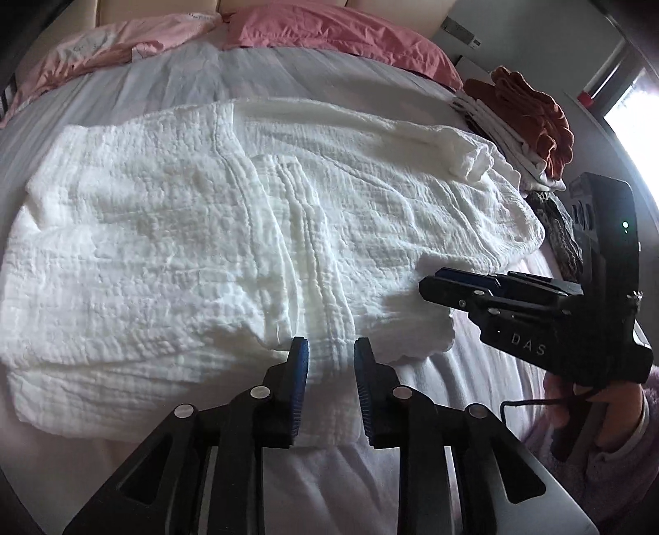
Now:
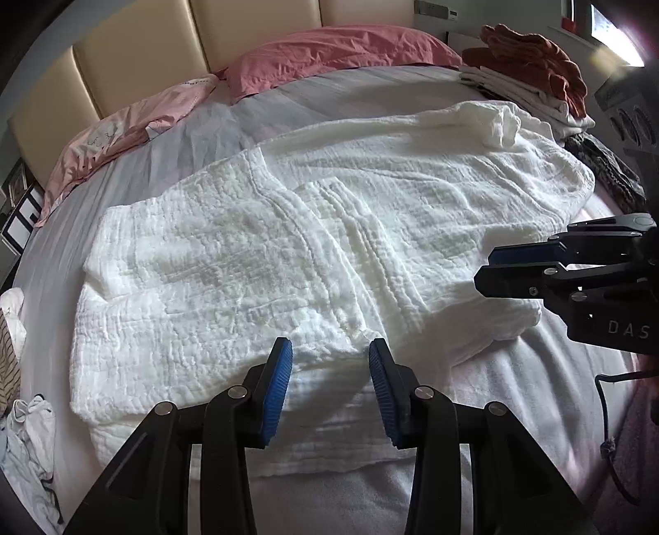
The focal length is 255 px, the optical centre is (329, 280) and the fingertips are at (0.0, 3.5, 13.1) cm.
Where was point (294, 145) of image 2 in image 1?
[266, 112]
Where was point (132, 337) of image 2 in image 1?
[58, 276]
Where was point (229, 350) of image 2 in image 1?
[148, 309]
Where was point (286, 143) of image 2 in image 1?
[260, 108]
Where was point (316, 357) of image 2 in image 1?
[231, 333]
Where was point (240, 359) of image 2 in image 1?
[156, 321]
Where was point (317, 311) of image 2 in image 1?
[243, 288]
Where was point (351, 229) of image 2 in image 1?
[295, 215]
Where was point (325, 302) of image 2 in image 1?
[252, 281]
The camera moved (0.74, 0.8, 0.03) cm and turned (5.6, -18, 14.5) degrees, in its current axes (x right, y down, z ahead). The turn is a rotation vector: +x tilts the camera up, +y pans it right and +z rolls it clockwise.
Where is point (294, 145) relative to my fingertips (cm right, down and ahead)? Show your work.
In image 1: (266, 112)
Lens distortion: too large to triangulate
Depth by eye: about 24.9 cm
Right of the camera: about -3.9 cm
Down from the camera: about -14.8 cm
Offset = (right, down, depth) - fingertips = (-3.9, -14.8, 24.9) - (0.0, 3.5, 13.1) = (-3.9, -18.3, 11.8) cm
Is that point where the fingertips would close? no
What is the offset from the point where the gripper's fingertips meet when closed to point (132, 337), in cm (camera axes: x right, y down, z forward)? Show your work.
In image 1: (58, 276)
Lens distortion: too large to triangulate
Depth by eye: about 13.7 cm
Right of the camera: about -14.0 cm
Down from the camera: about 4.0 cm
Offset = (right, down, depth) - fingertips = (-14.0, 4.0, 13.7) - (0.0, 3.5, 13.1) = (-14.0, 0.5, 0.6) cm
Is that point where the fingertips would close? no
